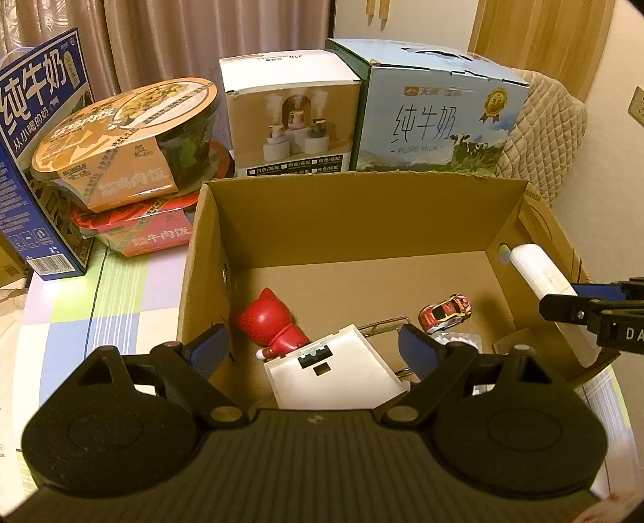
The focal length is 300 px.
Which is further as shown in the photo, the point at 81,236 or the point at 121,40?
the point at 121,40

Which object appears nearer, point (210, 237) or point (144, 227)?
point (210, 237)

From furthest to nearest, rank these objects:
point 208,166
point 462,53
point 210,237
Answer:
point 462,53 > point 208,166 > point 210,237

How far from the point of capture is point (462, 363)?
81 mm

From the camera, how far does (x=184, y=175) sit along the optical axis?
0.27m

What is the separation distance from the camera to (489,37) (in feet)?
1.19

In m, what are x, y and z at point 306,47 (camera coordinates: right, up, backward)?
(-0.034, 0.875, -1.049)

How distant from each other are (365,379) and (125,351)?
0.812 ft

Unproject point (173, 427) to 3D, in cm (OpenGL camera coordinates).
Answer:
(-3.0, -3.7, -5.1)

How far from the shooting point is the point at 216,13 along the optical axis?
801mm

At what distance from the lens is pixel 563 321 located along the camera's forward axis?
15.0cm

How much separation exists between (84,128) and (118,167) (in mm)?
75

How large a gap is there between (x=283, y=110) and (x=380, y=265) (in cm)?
20.2

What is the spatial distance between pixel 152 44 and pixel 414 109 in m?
1.10

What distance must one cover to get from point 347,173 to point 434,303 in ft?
0.60

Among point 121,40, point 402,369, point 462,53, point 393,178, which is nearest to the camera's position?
point 393,178

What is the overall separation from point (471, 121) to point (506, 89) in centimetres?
7.6

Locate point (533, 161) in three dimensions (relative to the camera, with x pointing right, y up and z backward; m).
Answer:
(0.524, 0.225, -0.552)

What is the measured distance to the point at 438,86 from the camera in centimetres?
27.5

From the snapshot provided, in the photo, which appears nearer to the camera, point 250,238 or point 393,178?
point 393,178

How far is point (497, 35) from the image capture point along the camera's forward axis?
358 mm

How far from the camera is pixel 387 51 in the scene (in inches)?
10.87

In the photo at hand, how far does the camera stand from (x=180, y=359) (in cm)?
8.4
